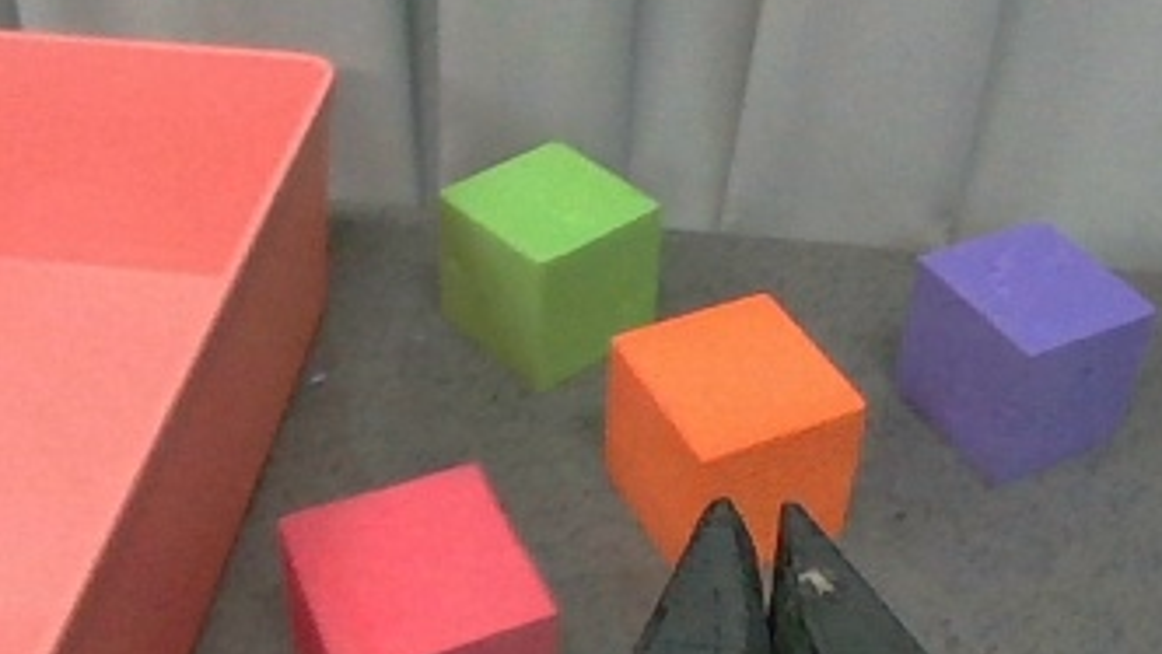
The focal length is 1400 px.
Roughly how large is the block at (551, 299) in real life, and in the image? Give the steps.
Actual size ≈ 9.6 cm
Edge pixels: (551, 145), (551, 386)
Size in the image = 386 - 145 = 241 px
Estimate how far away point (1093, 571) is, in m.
0.463
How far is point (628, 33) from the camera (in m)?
0.576
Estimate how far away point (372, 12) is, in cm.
57.4
